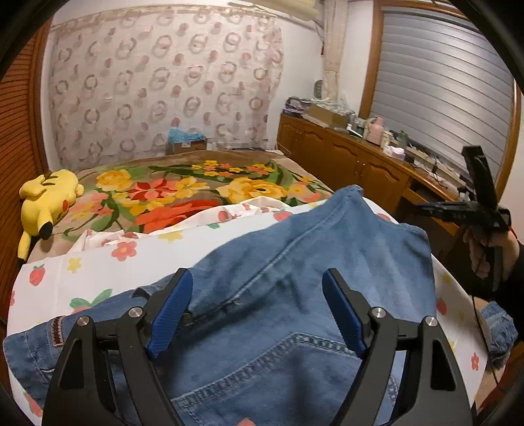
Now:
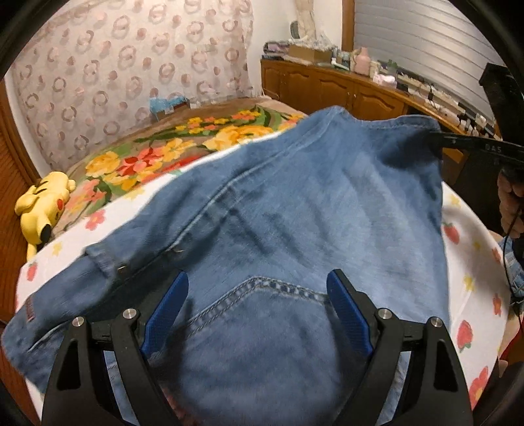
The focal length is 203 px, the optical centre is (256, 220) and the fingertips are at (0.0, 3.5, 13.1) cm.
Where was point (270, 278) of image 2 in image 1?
[308, 334]
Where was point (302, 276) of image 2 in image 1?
[334, 333]
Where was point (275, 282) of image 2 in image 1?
[313, 338]
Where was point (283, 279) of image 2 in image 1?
[319, 335]
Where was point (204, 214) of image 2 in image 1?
[263, 275]
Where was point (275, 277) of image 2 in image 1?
[313, 334]
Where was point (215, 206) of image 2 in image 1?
[273, 269]
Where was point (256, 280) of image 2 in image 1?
[298, 336]
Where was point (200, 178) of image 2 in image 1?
[257, 242]
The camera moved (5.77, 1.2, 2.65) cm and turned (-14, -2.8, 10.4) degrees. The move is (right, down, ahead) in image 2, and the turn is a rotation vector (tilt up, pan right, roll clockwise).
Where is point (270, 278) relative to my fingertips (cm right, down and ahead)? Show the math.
Match in image 1: (308, 334)
Lens distortion: too large to triangulate
Estimated depth ~ 13.9 cm
Right of the camera = (x - centre x) * depth / focal length = (270 - 256) * 13.9 / 203 = 1.0 cm
Down from the camera = (y - centre y) * depth / focal length = (278 - 220) * 13.9 / 203 = 4.0 cm
Offset = (right, down, depth) - fingertips = (1.0, 4.0, 13.9) - (0.0, 3.5, 13.1) = (1.0, 0.5, 0.8) cm
If I closed now, would that point be between the fingertips? maybe
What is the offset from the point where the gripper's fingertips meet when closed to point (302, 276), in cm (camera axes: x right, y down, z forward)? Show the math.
Match in image 1: (334, 333)
Lens distortion: too large to triangulate
Estimated depth ~ 14.0 cm
Right of the camera ~ 3.3 cm
Down from the camera ~ 4.0 cm
Offset = (right, down, depth) - fingertips = (3.3, 4.0, 14.0) - (0.0, 3.5, 13.1) = (3.3, 0.5, 0.9) cm
If I closed now, would that point be between the fingertips? maybe
